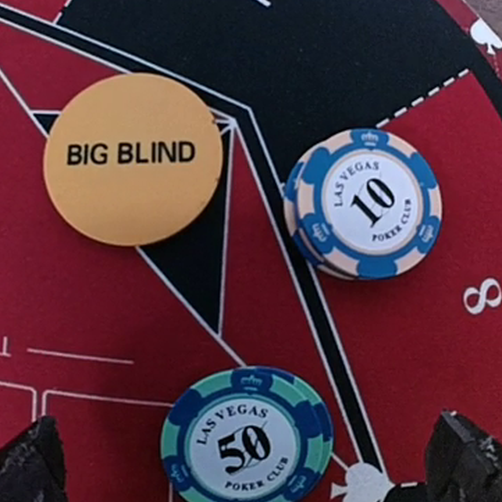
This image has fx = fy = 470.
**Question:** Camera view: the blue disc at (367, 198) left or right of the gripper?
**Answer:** right

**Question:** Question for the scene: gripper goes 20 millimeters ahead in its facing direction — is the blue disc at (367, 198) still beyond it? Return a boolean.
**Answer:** true

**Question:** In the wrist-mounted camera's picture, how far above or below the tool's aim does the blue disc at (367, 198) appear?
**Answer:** up: 39 millimeters

